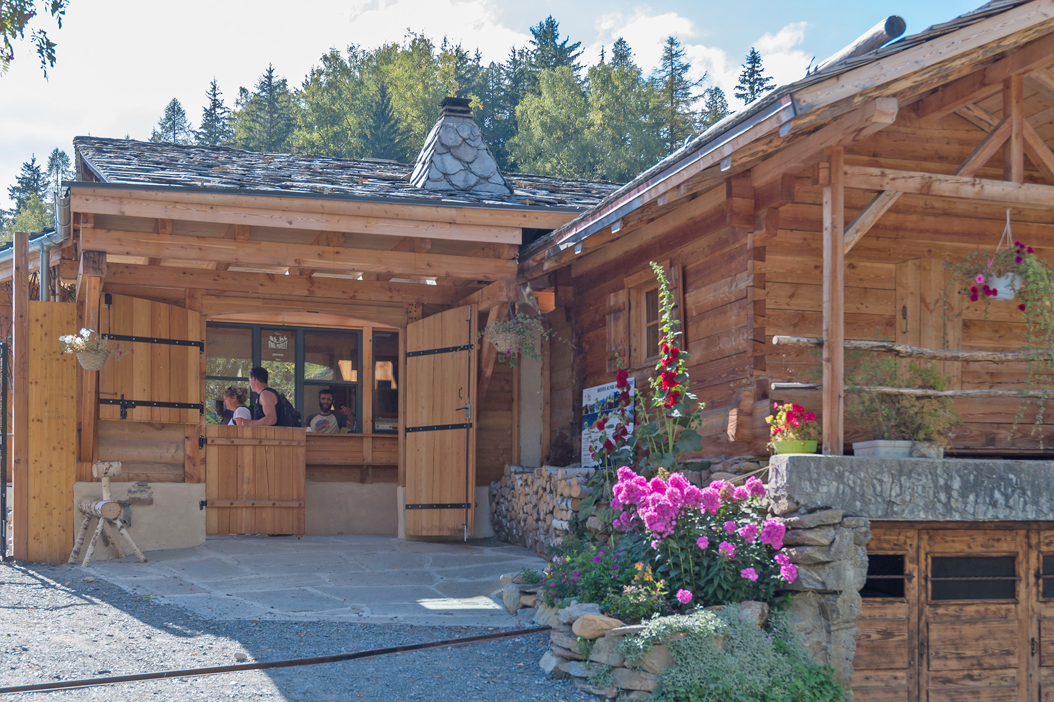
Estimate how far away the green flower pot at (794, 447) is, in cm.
626.2
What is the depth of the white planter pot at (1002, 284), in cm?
680.9
